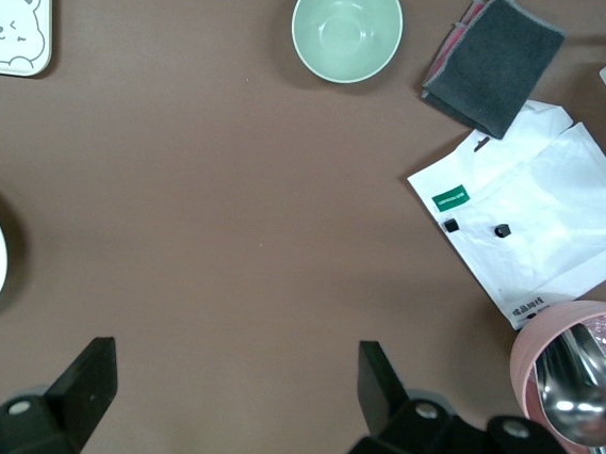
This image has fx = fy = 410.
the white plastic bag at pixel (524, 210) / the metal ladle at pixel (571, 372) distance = 208 millimetres
